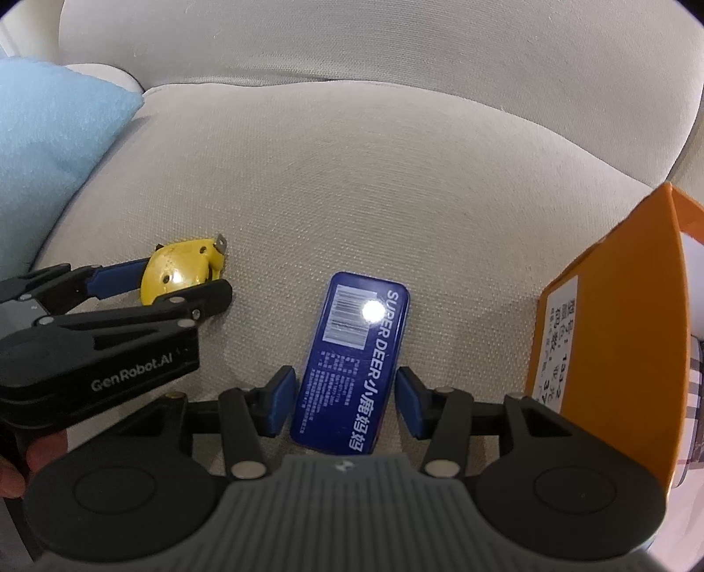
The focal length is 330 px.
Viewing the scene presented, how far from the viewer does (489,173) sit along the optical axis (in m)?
0.211

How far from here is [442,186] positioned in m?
0.207

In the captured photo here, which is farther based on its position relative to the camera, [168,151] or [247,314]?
[168,151]

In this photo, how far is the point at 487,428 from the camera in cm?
8.8

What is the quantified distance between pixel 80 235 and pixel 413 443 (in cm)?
32.0

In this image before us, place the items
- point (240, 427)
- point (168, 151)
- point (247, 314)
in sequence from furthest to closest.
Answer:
point (168, 151) > point (247, 314) > point (240, 427)

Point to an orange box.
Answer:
[616,352]

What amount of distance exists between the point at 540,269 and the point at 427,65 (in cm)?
20.7

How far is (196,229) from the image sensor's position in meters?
0.208

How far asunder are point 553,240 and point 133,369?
238mm

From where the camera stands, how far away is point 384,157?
220 mm

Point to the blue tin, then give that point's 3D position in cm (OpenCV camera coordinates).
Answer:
(352,365), at (-0.1, 2.8, 13.1)

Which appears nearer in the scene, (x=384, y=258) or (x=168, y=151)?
(x=384, y=258)

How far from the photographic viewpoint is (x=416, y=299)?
0.179 m

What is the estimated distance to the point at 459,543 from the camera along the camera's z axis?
37 millimetres

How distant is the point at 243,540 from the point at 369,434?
0.090 m

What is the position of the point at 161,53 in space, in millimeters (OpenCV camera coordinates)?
(-261, -331, 292)

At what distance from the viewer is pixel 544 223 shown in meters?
0.194

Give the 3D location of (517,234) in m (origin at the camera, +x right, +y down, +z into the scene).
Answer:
(0.105, -0.041, 0.191)
